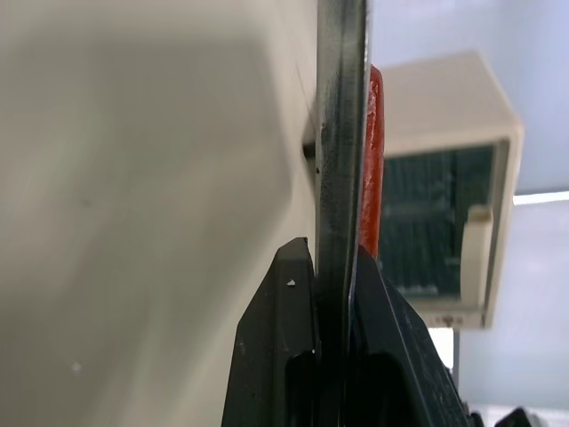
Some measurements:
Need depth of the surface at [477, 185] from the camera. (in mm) 354 mm
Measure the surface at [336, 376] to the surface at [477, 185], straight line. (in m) 0.350 m
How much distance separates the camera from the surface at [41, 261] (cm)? 9.7 cm
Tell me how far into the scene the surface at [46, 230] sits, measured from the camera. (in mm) 99 mm
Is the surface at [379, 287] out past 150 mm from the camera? No
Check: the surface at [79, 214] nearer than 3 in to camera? No
